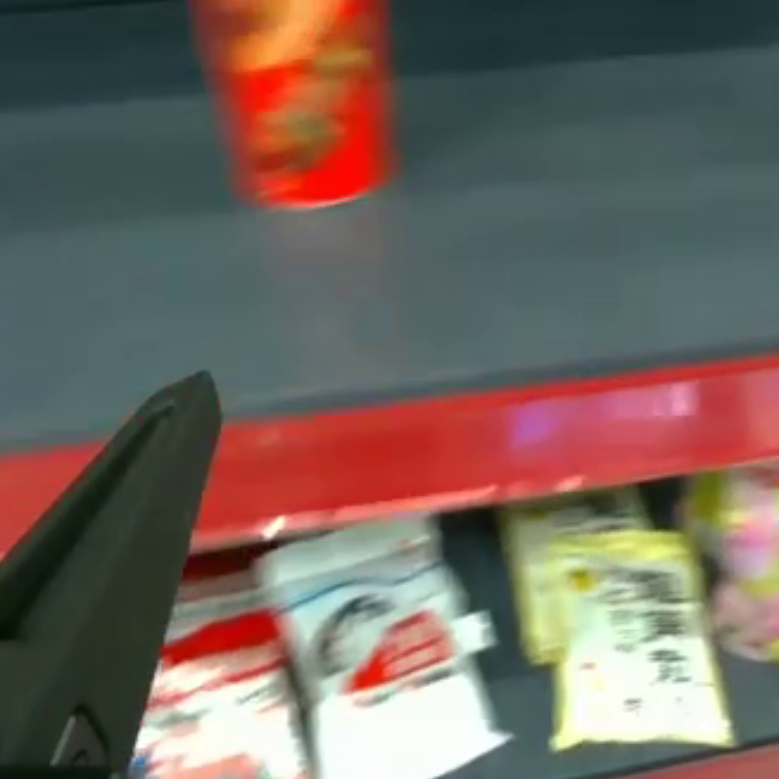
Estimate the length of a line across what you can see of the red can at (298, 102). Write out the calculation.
Real size ≈ 7.5 cm
Endpoints: (219, 102), (388, 102)
Size in the image = 388 − 219 = 169 px
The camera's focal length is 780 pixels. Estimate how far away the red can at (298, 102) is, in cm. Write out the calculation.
Distance = focal length × real size / size in the image = 780 × 7.5 / 169 = 34.6 cm
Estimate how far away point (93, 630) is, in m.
0.082
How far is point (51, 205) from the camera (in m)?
0.382
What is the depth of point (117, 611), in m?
0.088
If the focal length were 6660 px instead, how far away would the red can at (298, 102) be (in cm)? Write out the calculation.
Distance = focal length × real size / size in the image = 6660 × 7.5 / 169 = 295.6 cm
